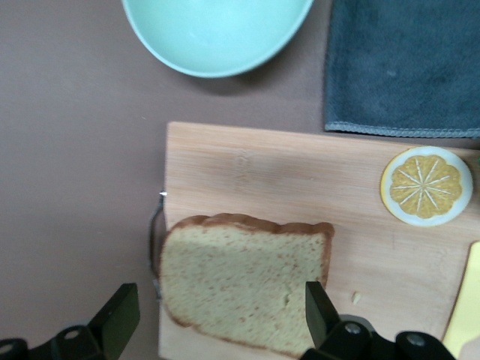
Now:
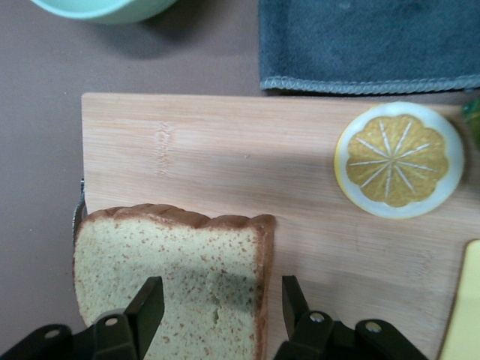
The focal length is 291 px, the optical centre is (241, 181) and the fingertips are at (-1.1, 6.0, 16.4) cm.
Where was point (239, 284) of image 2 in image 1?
[307, 275]
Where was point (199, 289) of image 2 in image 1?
[274, 279]
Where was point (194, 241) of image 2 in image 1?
[273, 243]
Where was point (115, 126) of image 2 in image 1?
[198, 150]
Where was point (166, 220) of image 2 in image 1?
[249, 228]
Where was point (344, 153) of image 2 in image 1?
[389, 180]
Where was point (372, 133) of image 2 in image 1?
[409, 166]
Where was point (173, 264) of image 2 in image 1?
[253, 261]
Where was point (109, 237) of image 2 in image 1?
[196, 240]
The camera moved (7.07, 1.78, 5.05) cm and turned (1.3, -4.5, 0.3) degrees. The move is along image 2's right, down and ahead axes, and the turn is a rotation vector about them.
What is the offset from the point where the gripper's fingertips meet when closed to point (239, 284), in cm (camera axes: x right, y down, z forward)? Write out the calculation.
Match in image 1: (307, 275)
Lens distortion: small
With the camera's turn undone = (307, 275) rotated by (-1.3, 4.5, -0.3) degrees = (333, 284)
Shift in x = 333 - 239 = 94 px
Pixels from centre = 333 - 241 = 92 px
Depth = (focal length * move right - pixels from centre * move ahead) / shift = (291 * 7.07 - 92 * 5.05) / 94 = (2057.37 - 464.6) / 94 = 1592.77 / 94 = 16.9 cm
Right of the camera = (x - centre x) * depth / focal length = (239 - 241) * 16.9 / 291 = -0.1 cm
Down from the camera = (y - centre y) * depth / focal length = (284 - 181) * 16.9 / 291 = 6.0 cm
From the fingertips = (right, down, depth) - fingertips = (-0.1, 6.0, 16.9) - (-1.1, 6.0, 16.4) = (1.0, 0.0, 0.5) cm
Between the fingers? maybe
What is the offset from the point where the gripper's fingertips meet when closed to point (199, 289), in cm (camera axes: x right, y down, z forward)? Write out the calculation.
Match in image 1: (274, 279)
Lens distortion: small
With the camera's turn undone = (274, 279) rotated by (-1.3, 4.5, -0.3) degrees = (298, 287)
Shift in x = 298 - 199 = 99 px
Pixels from centre = 298 - 241 = 57 px
Depth = (focal length * move right - pixels from centre * move ahead) / shift = (291 * 7.07 - 57 * 5.05) / 99 = (2057.37 - 287.85) / 99 = 1769.52 / 99 = 17.9 cm
Right of the camera = (x - centre x) * depth / focal length = (199 - 241) * 17.9 / 291 = -2.6 cm
Down from the camera = (y - centre y) * depth / focal length = (289 - 181) * 17.9 / 291 = 6.6 cm
From the fingertips = (right, down, depth) - fingertips = (-2.6, 6.6, 17.9) - (-1.1, 6.0, 16.4) = (-1.5, 0.6, 1.5) cm
Between the fingers? maybe
